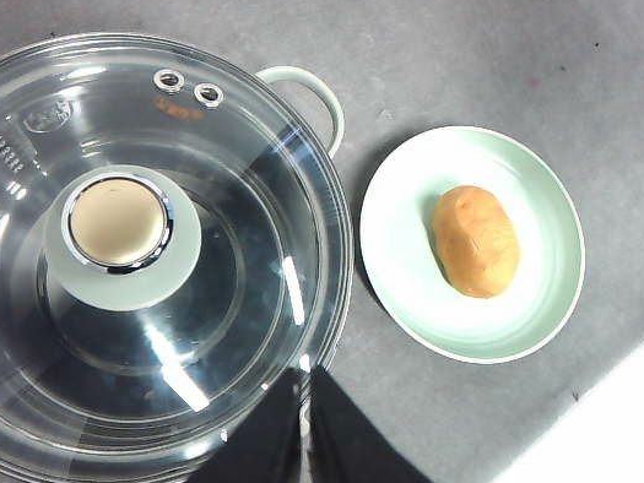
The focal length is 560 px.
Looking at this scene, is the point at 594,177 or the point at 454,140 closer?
the point at 454,140

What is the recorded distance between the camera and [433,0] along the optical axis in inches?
21.61

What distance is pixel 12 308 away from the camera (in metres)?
0.360

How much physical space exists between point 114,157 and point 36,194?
0.057m

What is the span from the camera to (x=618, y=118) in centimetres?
56.6

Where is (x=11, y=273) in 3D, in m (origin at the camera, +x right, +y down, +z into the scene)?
(-0.204, 0.021, 0.365)

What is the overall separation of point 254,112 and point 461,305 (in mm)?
258

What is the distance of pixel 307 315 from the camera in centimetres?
32.5

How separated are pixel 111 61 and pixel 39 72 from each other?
3.8 centimetres

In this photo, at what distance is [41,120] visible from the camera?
332 millimetres

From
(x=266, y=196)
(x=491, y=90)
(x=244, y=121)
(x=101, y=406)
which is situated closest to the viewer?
(x=244, y=121)

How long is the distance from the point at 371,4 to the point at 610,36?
258 millimetres

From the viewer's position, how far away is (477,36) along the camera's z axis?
55.1cm

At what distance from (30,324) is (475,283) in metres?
0.329

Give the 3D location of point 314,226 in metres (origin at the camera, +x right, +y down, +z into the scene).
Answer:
(-0.004, -0.009, 0.336)

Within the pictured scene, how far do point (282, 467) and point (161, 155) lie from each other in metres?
0.348

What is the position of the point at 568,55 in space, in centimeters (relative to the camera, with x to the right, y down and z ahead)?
(24.8, -18.7, 57.0)

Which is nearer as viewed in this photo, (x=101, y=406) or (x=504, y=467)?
(x=101, y=406)

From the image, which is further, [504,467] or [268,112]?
[504,467]

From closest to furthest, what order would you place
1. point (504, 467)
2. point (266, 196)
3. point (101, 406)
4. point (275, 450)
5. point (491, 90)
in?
1. point (275, 450)
2. point (101, 406)
3. point (266, 196)
4. point (504, 467)
5. point (491, 90)

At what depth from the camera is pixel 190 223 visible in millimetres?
272

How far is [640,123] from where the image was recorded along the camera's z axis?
57.1cm

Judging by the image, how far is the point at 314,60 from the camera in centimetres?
50.5
